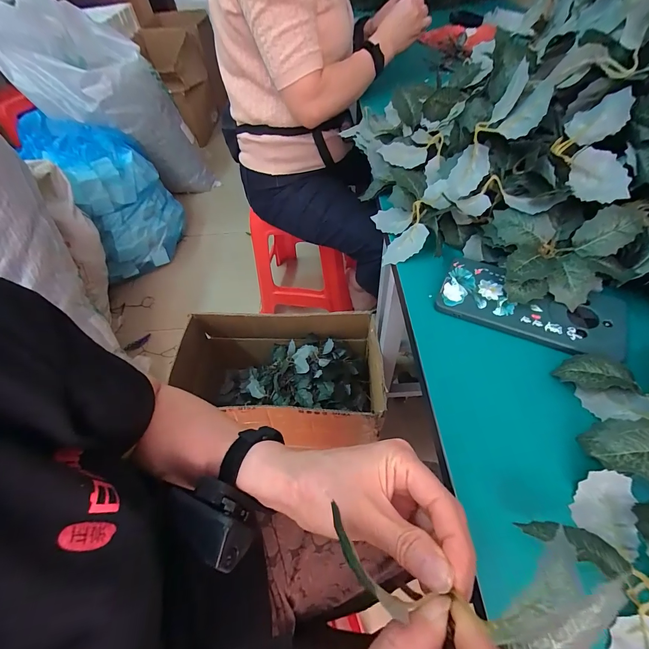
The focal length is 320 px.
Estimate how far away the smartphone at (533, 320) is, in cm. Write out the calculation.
Opposite edges: (440, 287), (626, 333)
Physical size parallel to the image plane ≈ 18.8 cm
Size in pixels = √((626 − 440)² + (333 − 287)²) = 192 px
Distance from the camera = focal length × physical size / size in pixels = 320 × 18.8 / 192 = 31.3 cm
